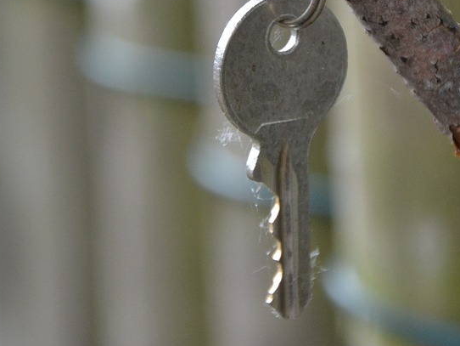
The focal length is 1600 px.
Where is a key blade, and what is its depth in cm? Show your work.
Pixel: (289, 237)
Opposite edges: (289, 146), (291, 315)
Apparent size = √((291 − 289)² + (315 − 146)²) = 169 px
Real size ≈ 2.8 cm
Depth = focal length × real size ÷ apparent size = 1600 × 2.8 ÷ 169 = 26.5 cm
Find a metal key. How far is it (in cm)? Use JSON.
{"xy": [283, 121], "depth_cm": 26.3}
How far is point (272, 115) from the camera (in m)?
0.262
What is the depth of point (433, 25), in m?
0.251
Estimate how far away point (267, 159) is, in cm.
26.1
